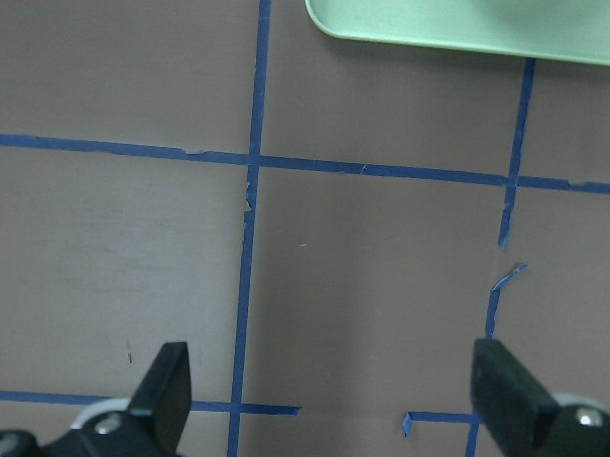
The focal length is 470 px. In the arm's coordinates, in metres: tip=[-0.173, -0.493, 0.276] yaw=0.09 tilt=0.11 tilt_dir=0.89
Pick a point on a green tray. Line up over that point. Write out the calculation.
Green tray: pixel (545, 29)
Spot straight below the gripper: (292, 243)
Gap right in the picture ≈ 0.227 m
Gap up in the picture ≈ 0.186 m
Picture right, in the arm's axes = (cos(yaw), sin(yaw)) = (cos(0.09), sin(0.09)) = (0.996, 0.090)
Picture up, in the arm's axes = (-sin(yaw), cos(yaw)) = (-0.090, 0.996)
Move = gap right × picture right + gap up × picture up = 0.227 × (0.996, 0.090) + 0.186 × (-0.090, 0.996) = (0.209, 0.206) m
Target = tip + move = (-0.173, -0.493) + (0.209, 0.206) = (0.036, -0.287) m
Distance to move = √(0.209² + 0.206²) = 0.293 m
Lined up to begin with (within 0.02 m)? 0.293 ≥ 0.02, so no
